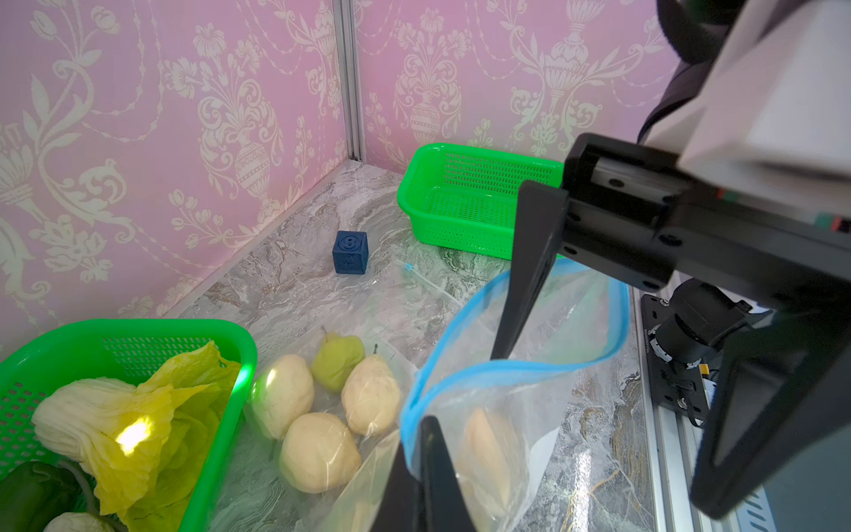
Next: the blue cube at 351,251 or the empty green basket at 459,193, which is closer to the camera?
The blue cube

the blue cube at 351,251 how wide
Around 62 millimetres

